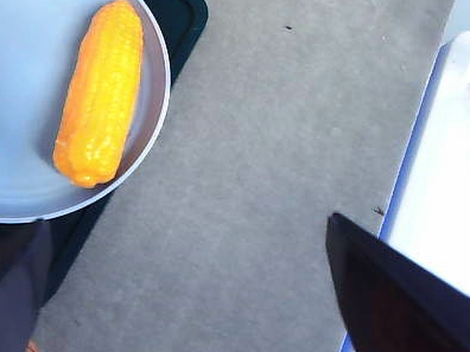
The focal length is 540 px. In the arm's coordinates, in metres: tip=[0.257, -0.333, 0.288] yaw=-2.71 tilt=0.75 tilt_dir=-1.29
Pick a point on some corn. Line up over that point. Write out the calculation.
Corn: at (100, 93)
Going straight down, the gripper lands at: (140, 287)
Error right in the image ≈ -0.033 m
Error up in the image ≈ 0.121 m
Image right, in the arm's axes = (cos(yaw), sin(yaw)) = (cos(-2.71), sin(-2.71)) = (-0.908, -0.418)
Image up, in the arm's axes = (-sin(yaw), cos(yaw)) = (0.418, -0.908)
Move = error right × image right + error up × image up = -0.033 × (-0.908, -0.418) + 0.121 × (0.418, -0.908) = (0.081, -0.096) m
Target = tip + move = (0.257, -0.333) + (0.081, -0.096) = (0.338, -0.429) m
Distance to move = √(0.081² + (-0.096)²) = 0.126 m
Lined up before the move (within 0.02 m)? 0.126 ≥ 0.02, so no
